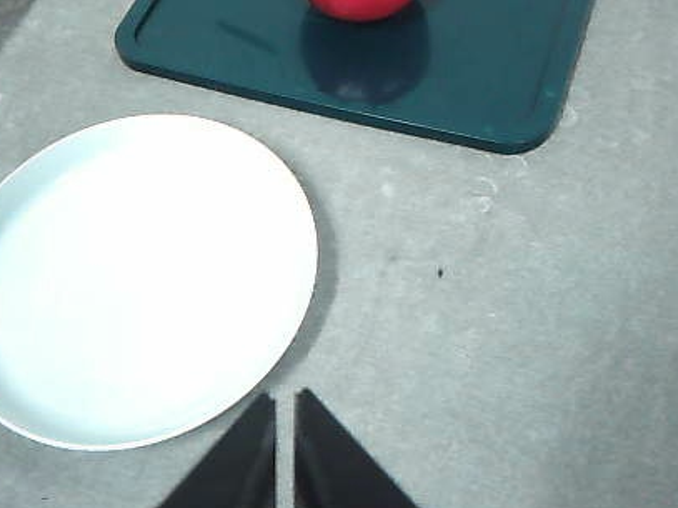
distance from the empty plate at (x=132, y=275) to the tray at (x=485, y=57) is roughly 0.229 m
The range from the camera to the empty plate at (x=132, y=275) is 0.374 m.
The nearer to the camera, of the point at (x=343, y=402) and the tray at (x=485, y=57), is the point at (x=343, y=402).
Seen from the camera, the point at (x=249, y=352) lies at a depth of 0.345 m.
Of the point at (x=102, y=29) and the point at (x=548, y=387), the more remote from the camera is the point at (x=102, y=29).
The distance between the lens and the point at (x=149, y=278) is 0.373 m.
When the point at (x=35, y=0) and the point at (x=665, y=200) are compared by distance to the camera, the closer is the point at (x=665, y=200).
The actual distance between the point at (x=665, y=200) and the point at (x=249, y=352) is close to 0.215 m.
